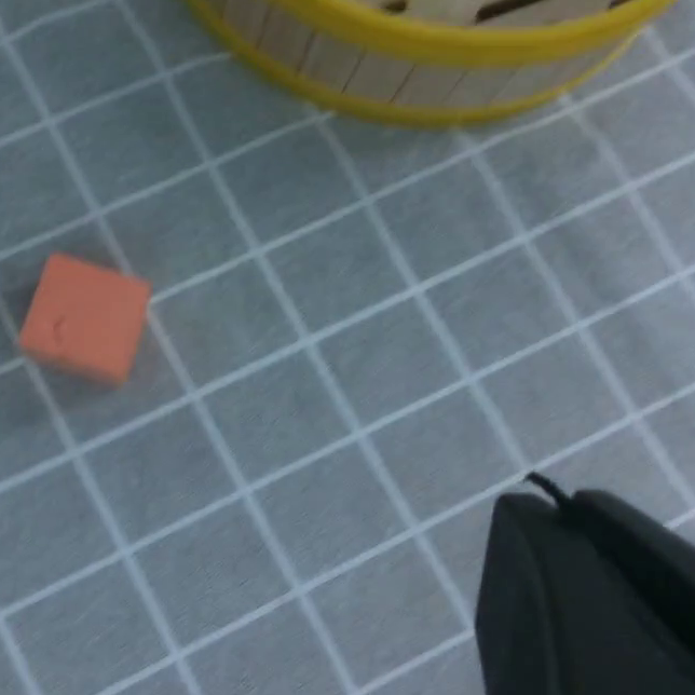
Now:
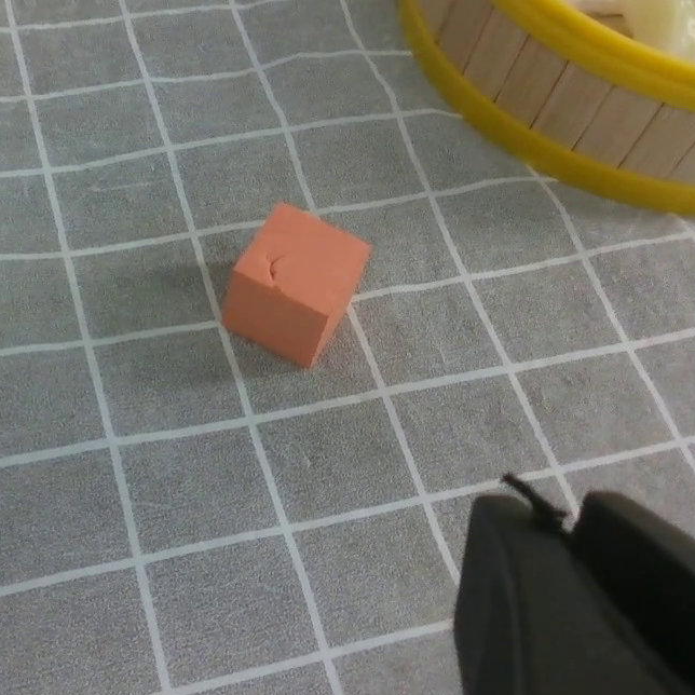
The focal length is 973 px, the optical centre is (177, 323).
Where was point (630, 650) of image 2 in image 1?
on the gripper
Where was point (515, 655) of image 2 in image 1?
on the gripper
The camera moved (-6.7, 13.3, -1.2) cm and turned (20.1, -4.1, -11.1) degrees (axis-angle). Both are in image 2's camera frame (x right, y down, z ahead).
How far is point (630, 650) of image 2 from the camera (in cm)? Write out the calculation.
Same point in image 1: it moves with the camera, so can't triangulate
Depth ≈ 8.7 cm
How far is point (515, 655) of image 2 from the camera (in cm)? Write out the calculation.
Same point in image 1: it moves with the camera, so can't triangulate
Depth ≈ 8.9 cm
